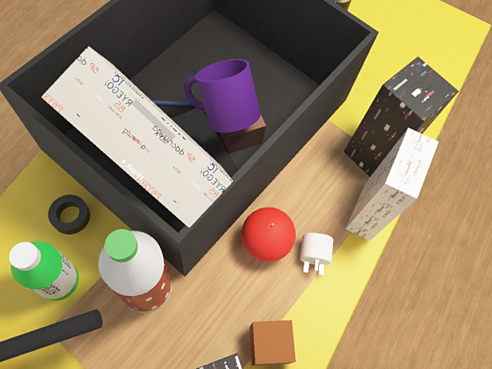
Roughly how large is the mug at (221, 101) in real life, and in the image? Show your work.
True size ≈ 10.4 cm
Opposite edges: (213, 63), (229, 132)
Apparent size = √((229 - 213)² + (132 - 63)²) = 71 px
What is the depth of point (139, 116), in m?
0.501
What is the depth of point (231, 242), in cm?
69.9
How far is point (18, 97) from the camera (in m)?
0.574
